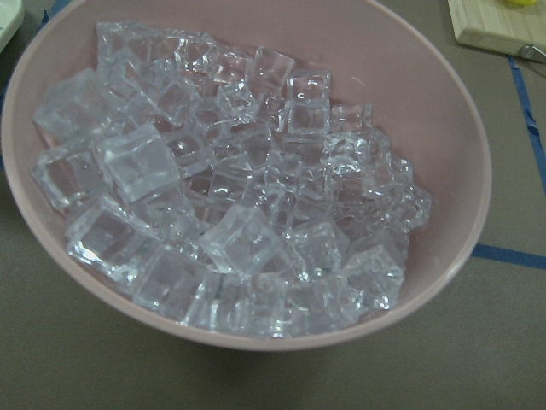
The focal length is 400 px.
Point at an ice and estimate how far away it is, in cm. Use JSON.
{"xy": [65, 171], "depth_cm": 15.5}
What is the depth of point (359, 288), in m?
0.153
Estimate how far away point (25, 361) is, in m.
0.191
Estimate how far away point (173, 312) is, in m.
0.133
